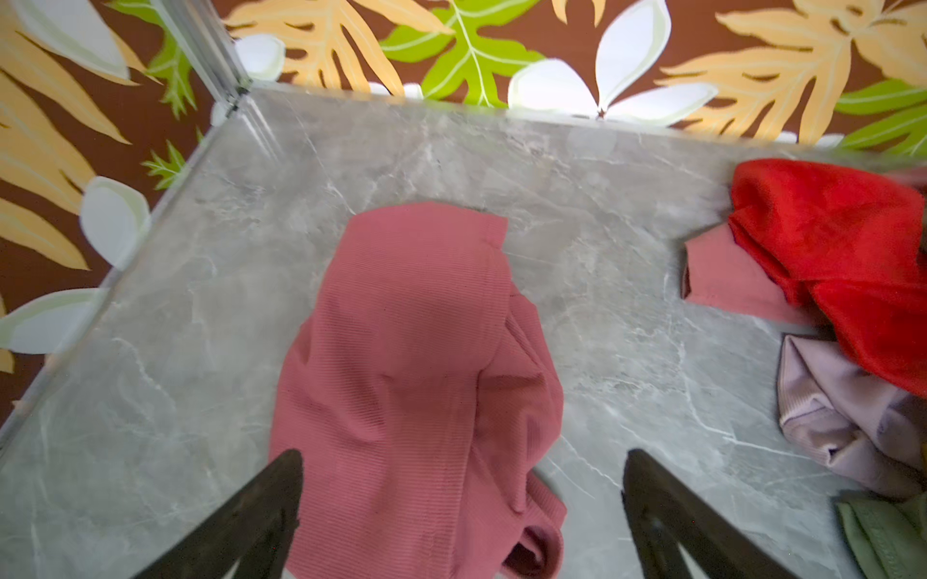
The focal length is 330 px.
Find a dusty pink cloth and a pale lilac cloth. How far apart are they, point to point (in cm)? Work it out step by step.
Dusty pink cloth: pixel (411, 351), depth ≈ 21.3 cm
Pale lilac cloth: pixel (842, 416), depth ≈ 22.7 cm
Gap across the image ≈ 30.3 cm
Depth gap = 22.7 − 21.3 = 1.4 cm
Straight-line distance = √(gap across the image² + depth gap²) = √(30.3² + 1.4²) = 30.3 cm
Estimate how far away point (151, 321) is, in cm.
26.5
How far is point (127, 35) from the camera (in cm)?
31.9
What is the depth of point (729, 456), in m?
0.228
